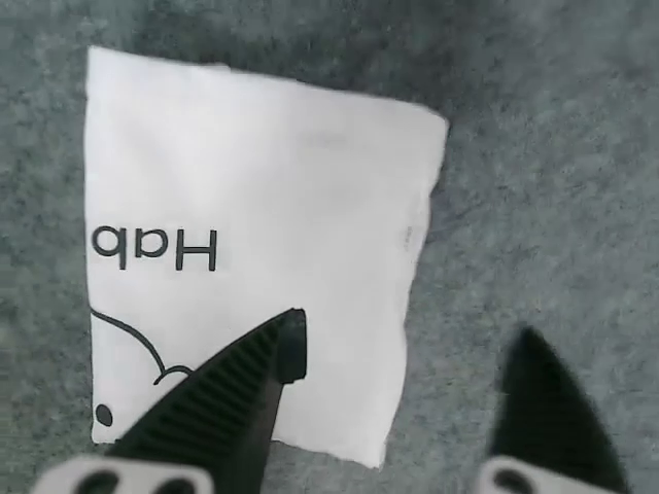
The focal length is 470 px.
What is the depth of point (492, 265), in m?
0.227
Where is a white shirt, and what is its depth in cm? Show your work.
Location: (256, 225)
Edge pixels: (85, 243), (407, 296)
Size in the image = √((407 − 85)² + (296 − 243)²) = 326 px
True size ≈ 15.0 cm
Distance from the camera = focal length × true size / size in the image = 470 × 15.0 / 326 = 21.6 cm
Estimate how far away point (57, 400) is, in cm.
22.3
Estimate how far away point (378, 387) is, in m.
0.233
